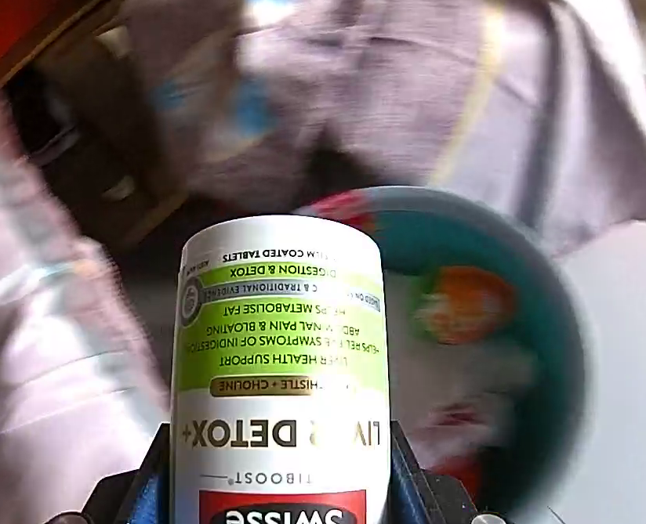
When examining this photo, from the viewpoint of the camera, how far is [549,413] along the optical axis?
0.796 feet

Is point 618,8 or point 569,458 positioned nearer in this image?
point 569,458

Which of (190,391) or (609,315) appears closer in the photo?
(190,391)

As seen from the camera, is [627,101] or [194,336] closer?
[194,336]

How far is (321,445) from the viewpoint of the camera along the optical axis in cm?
8.6

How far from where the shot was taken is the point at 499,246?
278mm

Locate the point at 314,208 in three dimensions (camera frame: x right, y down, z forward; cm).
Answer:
(-0.5, -3.4, 31.1)

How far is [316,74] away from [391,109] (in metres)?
0.054

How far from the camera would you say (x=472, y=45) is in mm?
316

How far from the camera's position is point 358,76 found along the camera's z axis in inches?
11.93

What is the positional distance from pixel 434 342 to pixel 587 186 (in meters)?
0.305

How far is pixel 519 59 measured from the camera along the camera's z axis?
1.090 ft

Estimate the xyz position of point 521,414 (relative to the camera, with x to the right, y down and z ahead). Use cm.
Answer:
(12.2, 8.9, 26.4)

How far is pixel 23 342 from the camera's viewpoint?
22.4 cm

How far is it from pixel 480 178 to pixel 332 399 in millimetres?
340

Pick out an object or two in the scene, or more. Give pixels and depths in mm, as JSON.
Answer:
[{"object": "bin", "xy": [562, 312], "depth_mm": 240}]

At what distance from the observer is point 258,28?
0.296m

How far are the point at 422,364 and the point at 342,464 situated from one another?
0.233 m
